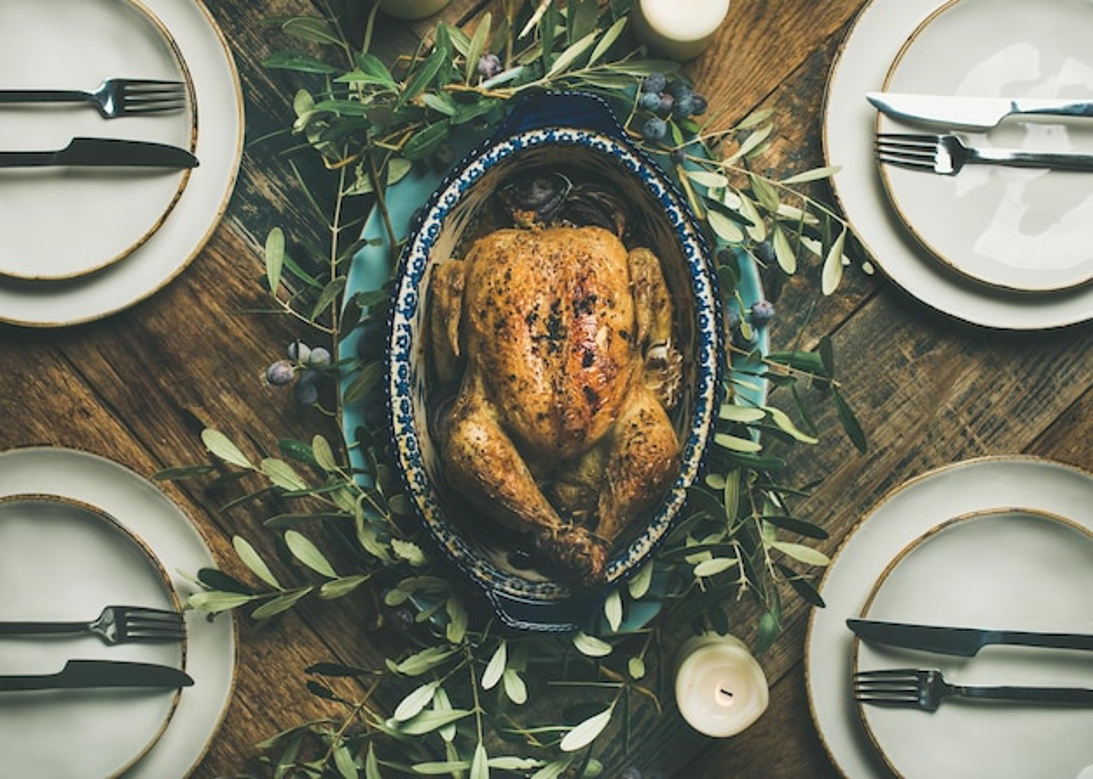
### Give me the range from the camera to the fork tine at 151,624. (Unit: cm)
109.7 centimeters

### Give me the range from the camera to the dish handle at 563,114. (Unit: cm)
101.7 centimeters

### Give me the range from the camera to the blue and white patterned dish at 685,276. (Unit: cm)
100.2 centimeters

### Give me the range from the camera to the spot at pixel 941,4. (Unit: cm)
109.4 centimeters

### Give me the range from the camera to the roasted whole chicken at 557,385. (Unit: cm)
97.7 centimeters

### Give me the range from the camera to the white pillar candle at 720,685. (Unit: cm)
106.4 centimeters

